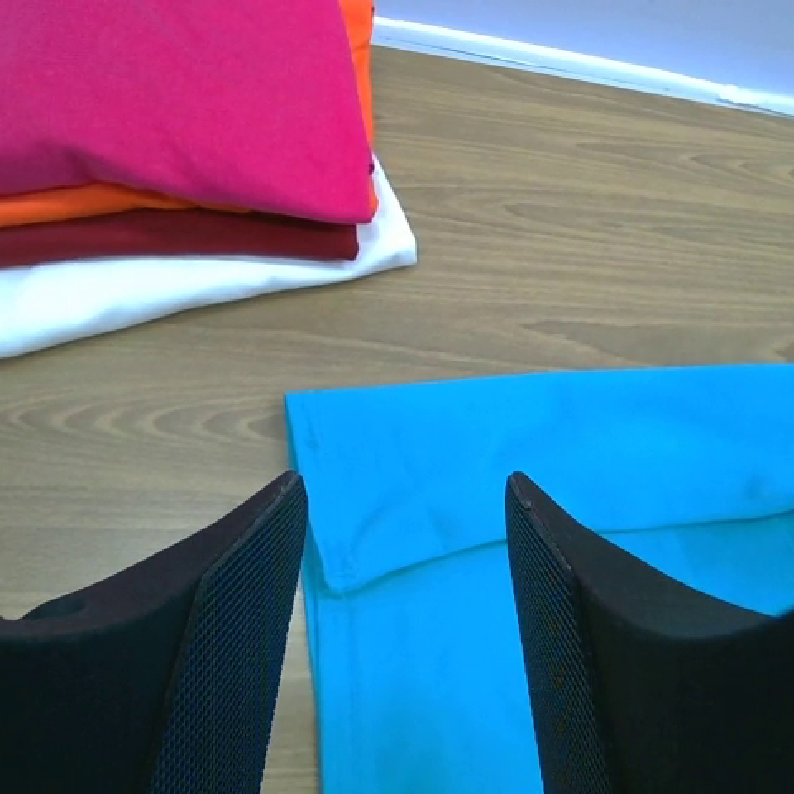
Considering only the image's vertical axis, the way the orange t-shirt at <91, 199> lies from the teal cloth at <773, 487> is up.
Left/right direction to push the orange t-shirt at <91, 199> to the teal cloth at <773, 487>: right.
